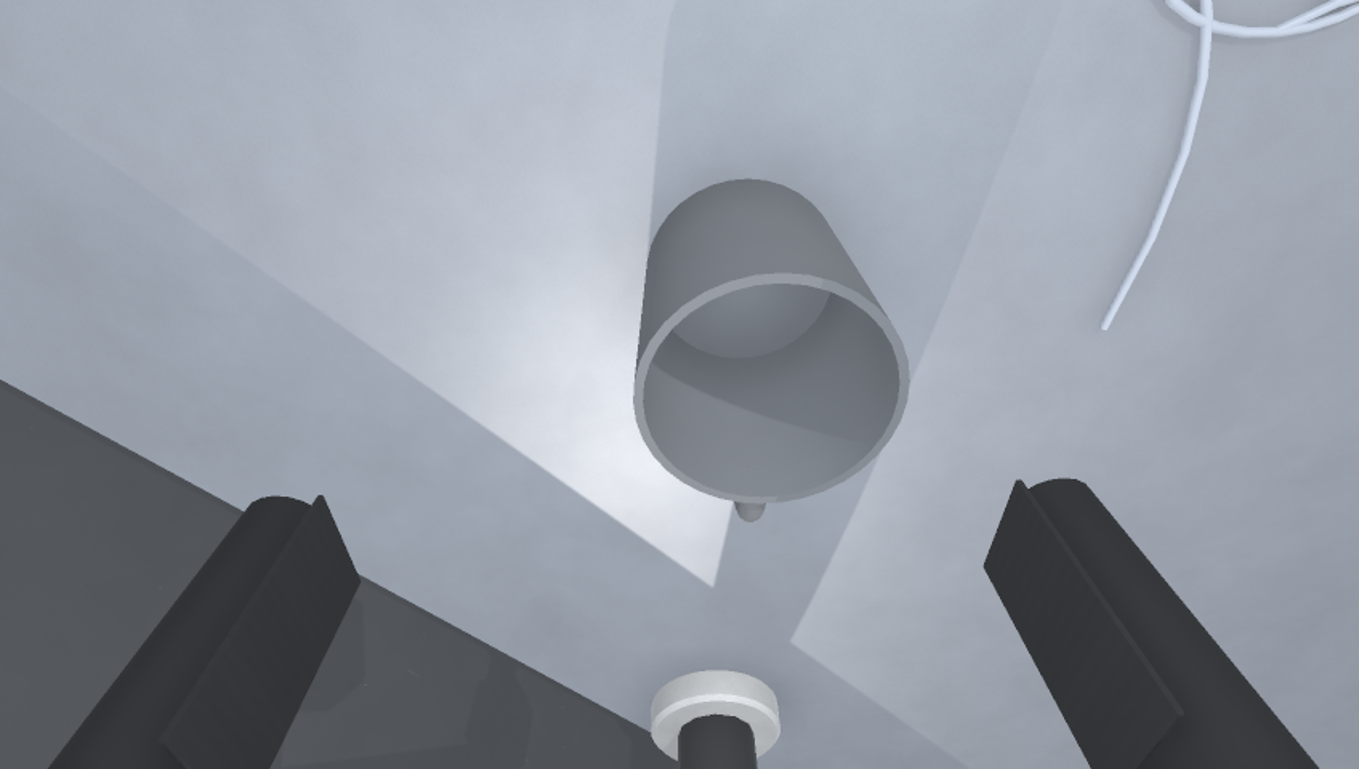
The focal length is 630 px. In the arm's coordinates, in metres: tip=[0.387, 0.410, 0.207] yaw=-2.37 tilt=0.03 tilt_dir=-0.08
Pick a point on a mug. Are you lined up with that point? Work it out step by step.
Mug: at (762, 351)
Where the gripper would land: (675, 192)
Gap right in the image ~ 0.039 m
Gap up in the image ~ -0.072 m
Image right, in the arm's axes = (cos(yaw), sin(yaw)) = (cos(-2.37), sin(-2.37)) = (-0.717, -0.697)
Image up, in the arm's axes = (-sin(yaw), cos(yaw)) = (0.697, -0.717)
Move = gap right * image right + gap up * image up = 0.039 * (-0.717, -0.697) + (-0.072) * (0.697, -0.717) = (-0.078, 0.024) m
Target = tip + move = (0.387, 0.410) + (-0.078, 0.024) = (0.309, 0.434) m
Distance to move = sqrt((-0.078)**2 + 0.024**2) = 0.082 m
Lined up (within 0.02 m)? 0.082 >= 0.02, so no
